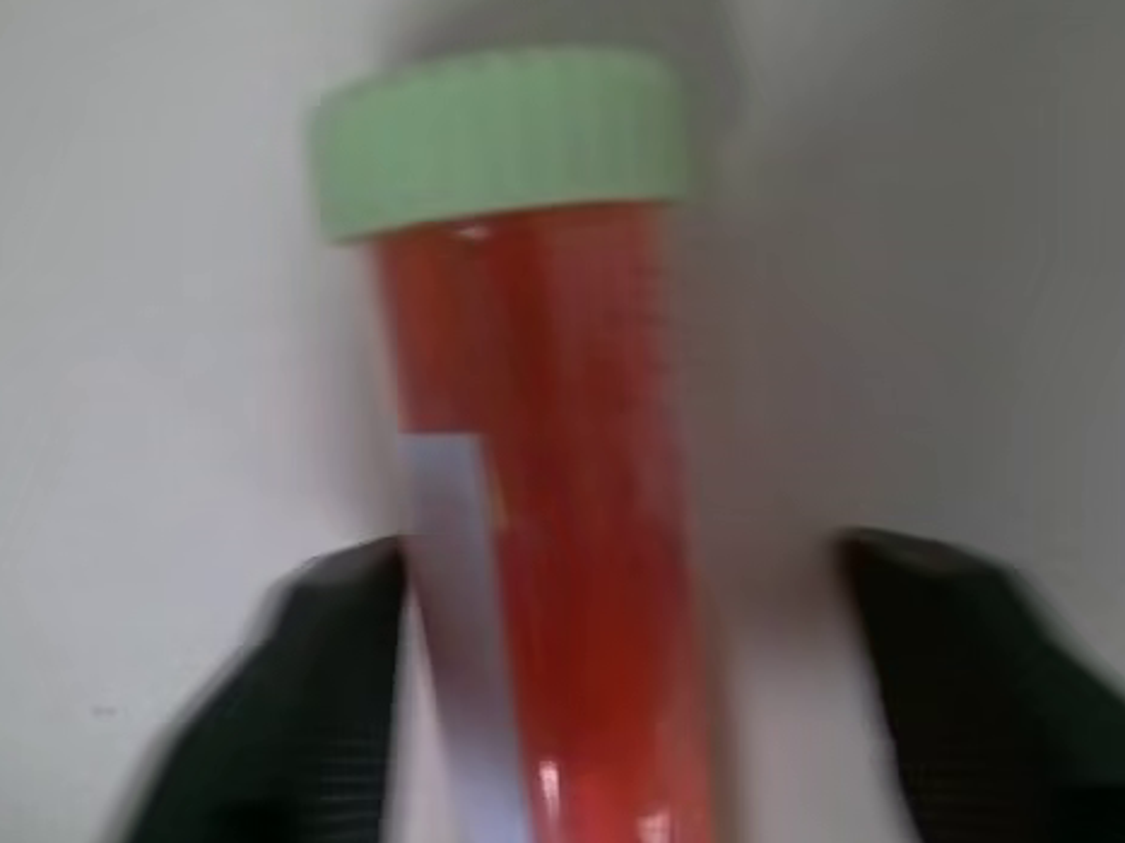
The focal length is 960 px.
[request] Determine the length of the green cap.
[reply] Approximately 3.2 centimeters.
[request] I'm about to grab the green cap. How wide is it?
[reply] About 1.2 centimeters, judging by the image.
